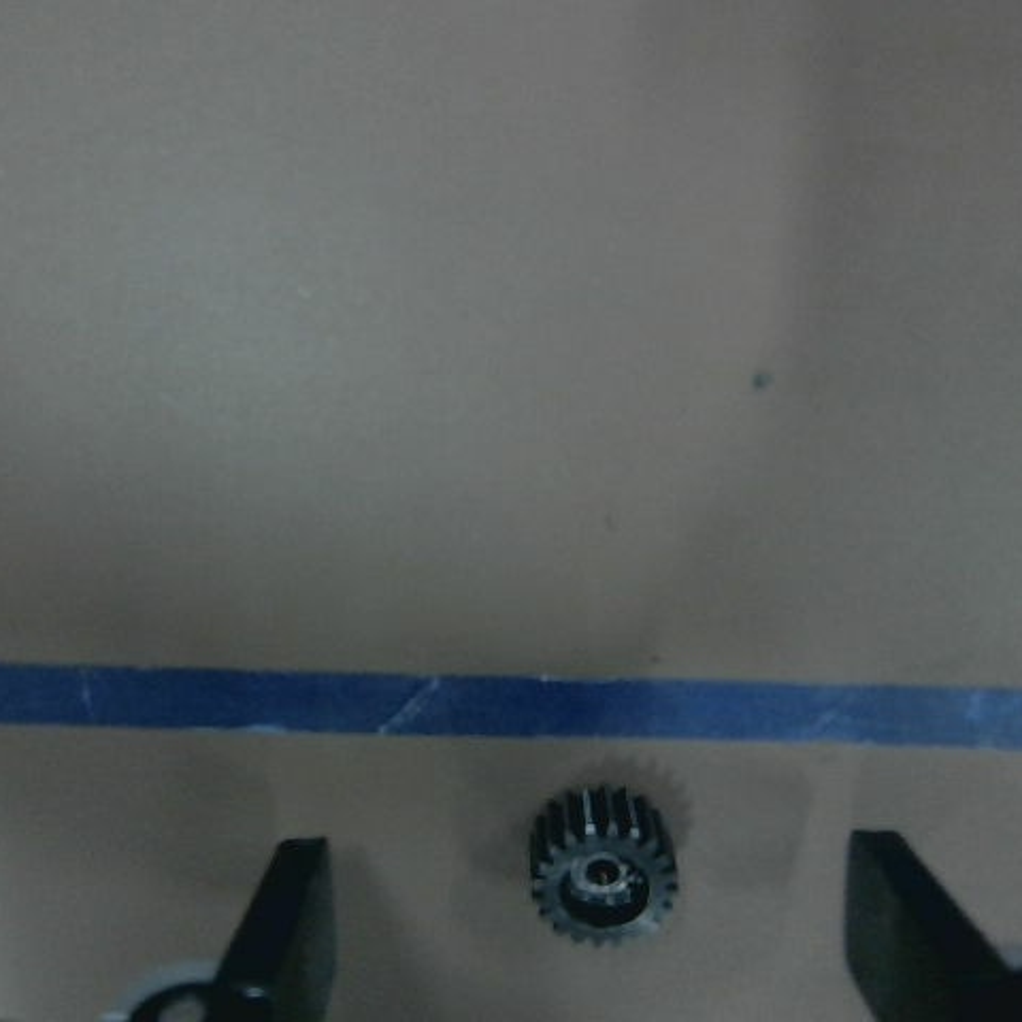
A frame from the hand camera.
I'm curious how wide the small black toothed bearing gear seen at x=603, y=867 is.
21 mm.
